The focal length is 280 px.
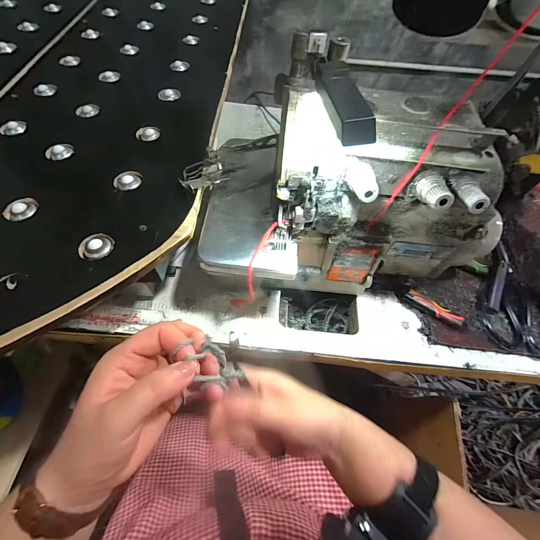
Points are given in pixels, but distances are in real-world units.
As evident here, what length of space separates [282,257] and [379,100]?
7.66 inches

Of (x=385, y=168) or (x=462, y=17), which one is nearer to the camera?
(x=385, y=168)

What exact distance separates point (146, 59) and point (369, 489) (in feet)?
2.30

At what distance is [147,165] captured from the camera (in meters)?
0.37

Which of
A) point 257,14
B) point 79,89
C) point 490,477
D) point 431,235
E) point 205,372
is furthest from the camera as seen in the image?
point 257,14

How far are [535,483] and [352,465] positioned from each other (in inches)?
27.92

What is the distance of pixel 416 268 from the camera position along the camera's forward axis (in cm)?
40.8

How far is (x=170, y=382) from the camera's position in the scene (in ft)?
0.60

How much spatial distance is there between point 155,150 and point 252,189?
14.5cm

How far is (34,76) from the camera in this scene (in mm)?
473

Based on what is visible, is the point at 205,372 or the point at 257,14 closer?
the point at 205,372

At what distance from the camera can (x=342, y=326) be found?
1.596 ft

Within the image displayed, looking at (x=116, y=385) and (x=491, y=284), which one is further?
(x=491, y=284)

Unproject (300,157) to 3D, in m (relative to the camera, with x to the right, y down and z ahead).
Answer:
(0.029, -0.106, 0.268)

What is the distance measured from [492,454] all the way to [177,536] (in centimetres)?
72.2

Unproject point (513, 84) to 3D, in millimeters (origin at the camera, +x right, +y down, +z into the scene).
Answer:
(263, -200, 308)

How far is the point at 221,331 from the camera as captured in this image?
0.37m

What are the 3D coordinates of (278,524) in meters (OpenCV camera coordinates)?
(0.010, 0.315, 0.353)

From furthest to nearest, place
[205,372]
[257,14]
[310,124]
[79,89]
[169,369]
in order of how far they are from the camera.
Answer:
[257,14], [79,89], [310,124], [205,372], [169,369]

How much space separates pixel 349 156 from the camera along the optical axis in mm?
265

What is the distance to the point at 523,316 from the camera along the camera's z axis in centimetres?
40.4

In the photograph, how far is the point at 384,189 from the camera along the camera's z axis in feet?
0.95

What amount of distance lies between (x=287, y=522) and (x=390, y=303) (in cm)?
31.4
